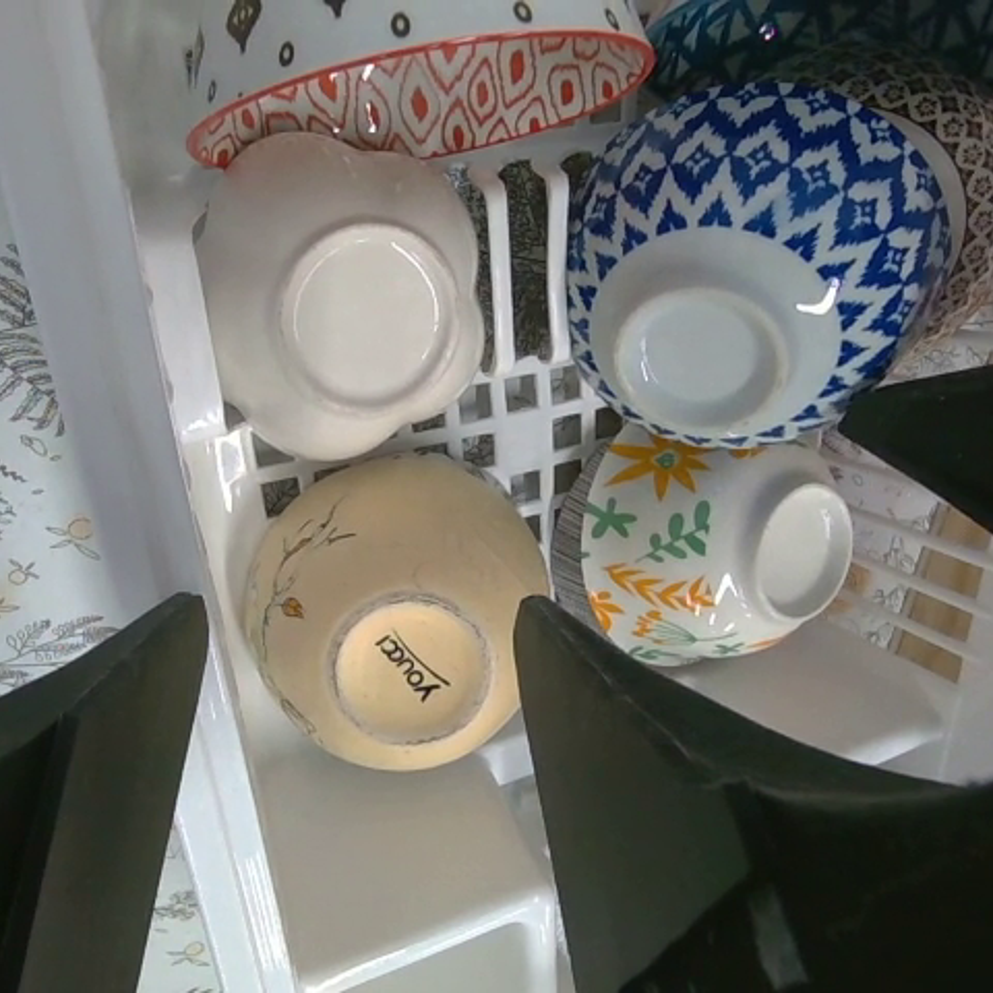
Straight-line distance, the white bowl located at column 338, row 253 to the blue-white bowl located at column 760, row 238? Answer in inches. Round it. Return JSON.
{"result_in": 4}
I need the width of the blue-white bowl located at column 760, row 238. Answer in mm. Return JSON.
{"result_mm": 103}
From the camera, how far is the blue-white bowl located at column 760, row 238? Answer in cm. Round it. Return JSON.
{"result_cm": 21}
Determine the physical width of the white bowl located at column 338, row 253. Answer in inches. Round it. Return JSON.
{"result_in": 3}
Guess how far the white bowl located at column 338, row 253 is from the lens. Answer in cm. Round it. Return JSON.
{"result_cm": 21}
